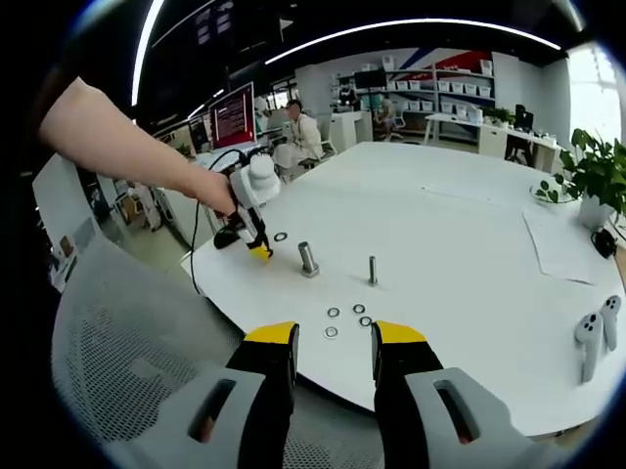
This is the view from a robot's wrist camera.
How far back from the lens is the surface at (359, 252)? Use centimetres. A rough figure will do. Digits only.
41
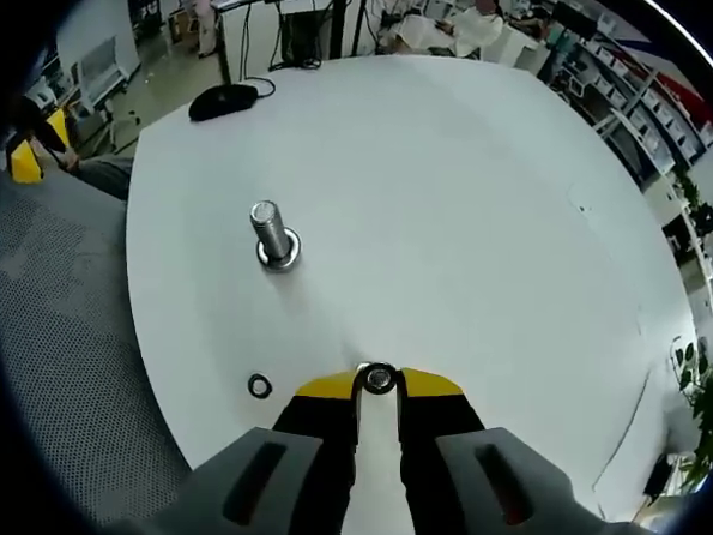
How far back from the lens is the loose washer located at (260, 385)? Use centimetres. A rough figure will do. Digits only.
17
